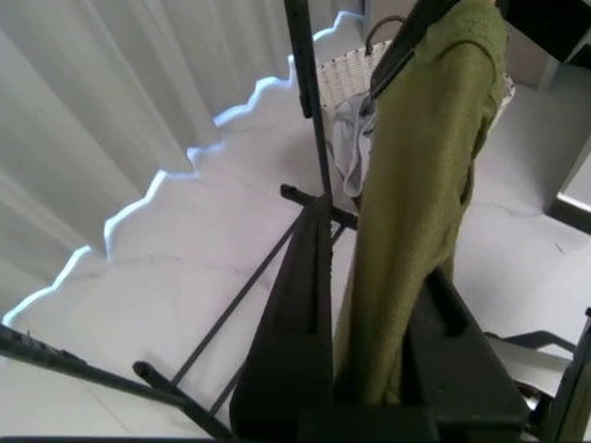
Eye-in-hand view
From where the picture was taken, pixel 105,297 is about 1.3 meters away.
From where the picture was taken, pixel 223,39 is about 1.4 meters away.
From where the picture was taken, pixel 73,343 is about 1.2 meters away.
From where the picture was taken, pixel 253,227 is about 1.4 meters away.
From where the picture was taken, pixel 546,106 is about 1.5 meters away.
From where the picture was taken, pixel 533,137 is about 1.4 meters away.
